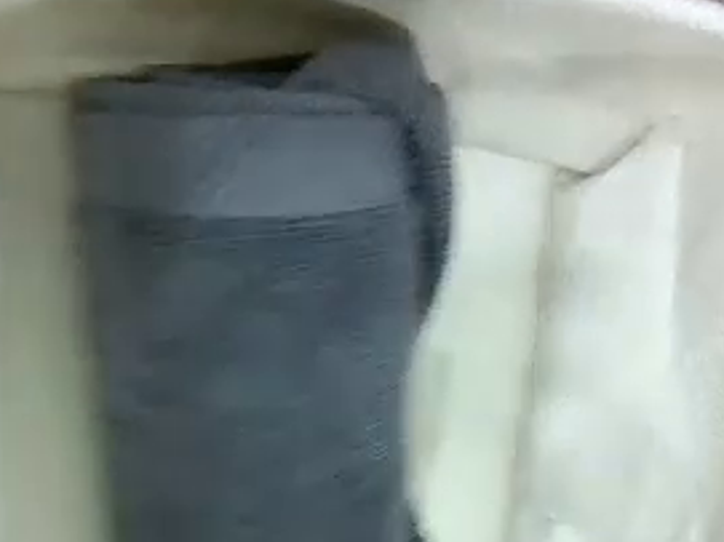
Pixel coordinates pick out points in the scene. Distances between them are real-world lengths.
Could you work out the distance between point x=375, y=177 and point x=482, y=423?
150 mm

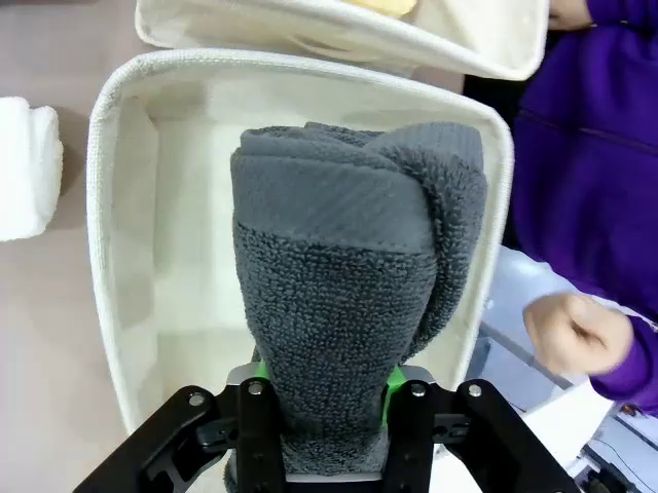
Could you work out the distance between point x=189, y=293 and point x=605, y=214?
394 mm

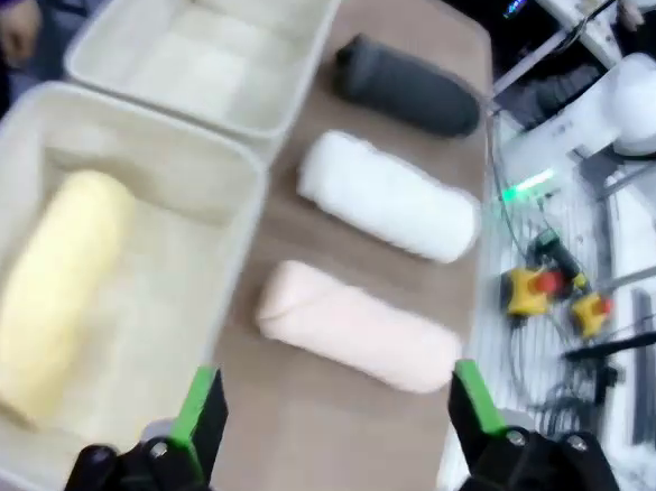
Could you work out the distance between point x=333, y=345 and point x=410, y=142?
320 mm

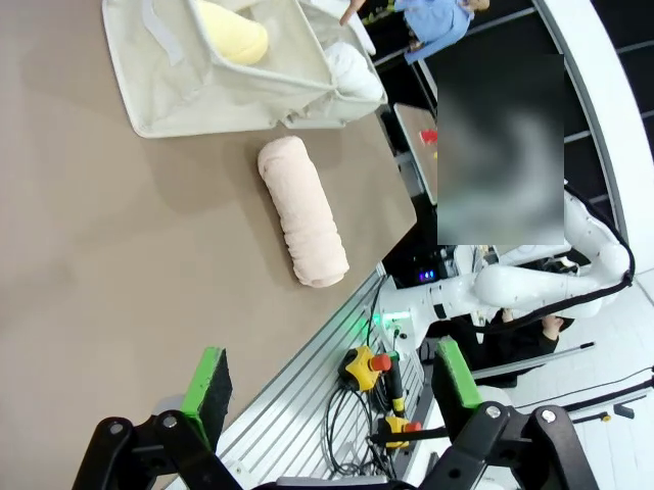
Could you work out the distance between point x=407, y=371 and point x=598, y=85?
3987 mm

